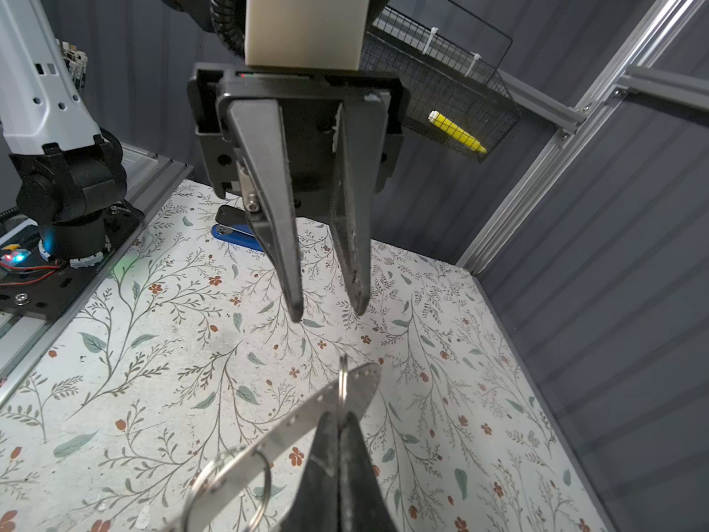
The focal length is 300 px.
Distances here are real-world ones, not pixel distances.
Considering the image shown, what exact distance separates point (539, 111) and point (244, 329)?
660mm

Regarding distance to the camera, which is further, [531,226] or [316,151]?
[531,226]

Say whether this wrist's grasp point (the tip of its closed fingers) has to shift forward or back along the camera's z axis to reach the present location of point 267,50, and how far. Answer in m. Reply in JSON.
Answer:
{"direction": "forward", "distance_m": 0.036}

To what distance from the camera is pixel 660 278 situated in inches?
18.52

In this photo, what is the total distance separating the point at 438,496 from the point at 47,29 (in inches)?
23.95

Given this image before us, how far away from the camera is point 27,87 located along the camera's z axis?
25.4 cm

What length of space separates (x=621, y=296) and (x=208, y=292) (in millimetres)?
653

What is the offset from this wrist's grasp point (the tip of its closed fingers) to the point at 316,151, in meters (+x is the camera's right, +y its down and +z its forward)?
(-0.013, -0.101, 0.050)

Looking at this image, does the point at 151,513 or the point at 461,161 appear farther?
the point at 461,161

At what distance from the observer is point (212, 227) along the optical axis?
516mm

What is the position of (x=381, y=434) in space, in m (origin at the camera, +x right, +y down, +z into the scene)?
(0.033, 0.198, 0.382)

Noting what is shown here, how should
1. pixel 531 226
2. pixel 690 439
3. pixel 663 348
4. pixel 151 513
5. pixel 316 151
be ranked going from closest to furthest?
pixel 316 151, pixel 151 513, pixel 690 439, pixel 663 348, pixel 531 226

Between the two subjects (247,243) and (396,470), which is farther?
(247,243)

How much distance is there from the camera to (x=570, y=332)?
1.876ft

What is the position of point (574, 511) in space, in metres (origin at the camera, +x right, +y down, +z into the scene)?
(0.292, 0.305, 0.420)

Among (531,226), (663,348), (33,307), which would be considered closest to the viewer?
(33,307)

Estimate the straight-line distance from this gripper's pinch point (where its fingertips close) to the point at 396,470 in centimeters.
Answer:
32.1

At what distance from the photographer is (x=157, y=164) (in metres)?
0.586

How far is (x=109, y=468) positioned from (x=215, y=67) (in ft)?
1.045

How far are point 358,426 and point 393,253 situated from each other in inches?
24.71

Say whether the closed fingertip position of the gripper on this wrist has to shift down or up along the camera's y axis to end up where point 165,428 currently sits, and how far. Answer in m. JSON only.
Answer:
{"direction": "down", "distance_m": 0.103}

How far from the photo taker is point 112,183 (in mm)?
327

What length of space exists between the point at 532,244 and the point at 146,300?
74.6 centimetres

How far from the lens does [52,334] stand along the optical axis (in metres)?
0.304

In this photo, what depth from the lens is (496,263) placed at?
2.538 ft

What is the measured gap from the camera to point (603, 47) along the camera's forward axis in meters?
0.566

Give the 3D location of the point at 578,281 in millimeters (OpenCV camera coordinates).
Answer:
(417, 26, 581)
